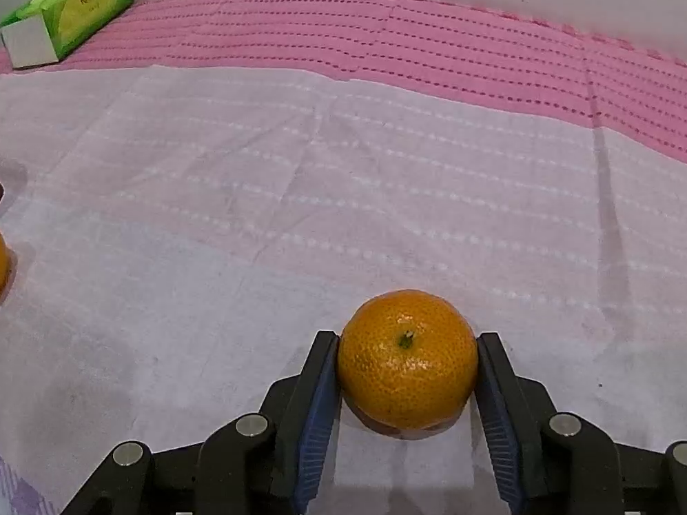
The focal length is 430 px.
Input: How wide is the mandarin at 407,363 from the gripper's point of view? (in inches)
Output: About 1.4 inches across.
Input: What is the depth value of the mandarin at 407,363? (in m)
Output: Estimated at 0.098 meters.
